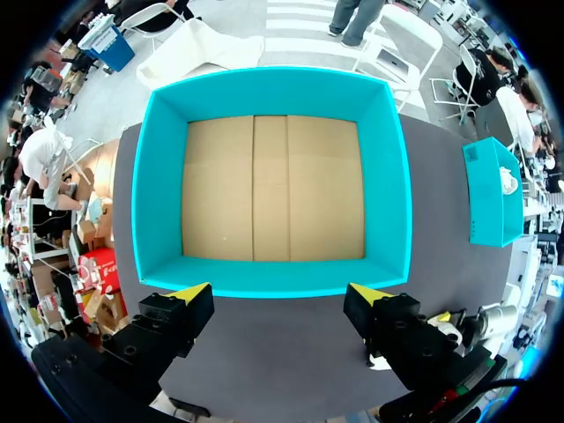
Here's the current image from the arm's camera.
Q: I need to know which is nearer the camera, point (279, 72) or point (262, 243).
1. point (279, 72)
2. point (262, 243)
A: 1.
Q: I need to know which is nearer the camera, point (338, 268) or point (396, 176).
1. point (396, 176)
2. point (338, 268)
A: 1.
Q: I need to know which is nearer the camera, point (298, 93) or point (433, 189).
1. point (298, 93)
2. point (433, 189)
A: 1.
Q: Is point (294, 58) less than 70 cm out from the lens?
1. No
2. Yes
A: 2.
Q: How far would I have to move to get from point (262, 243) to point (294, 58) in a straight line?
1. 102.5 cm
2. 49.0 cm
A: 2.
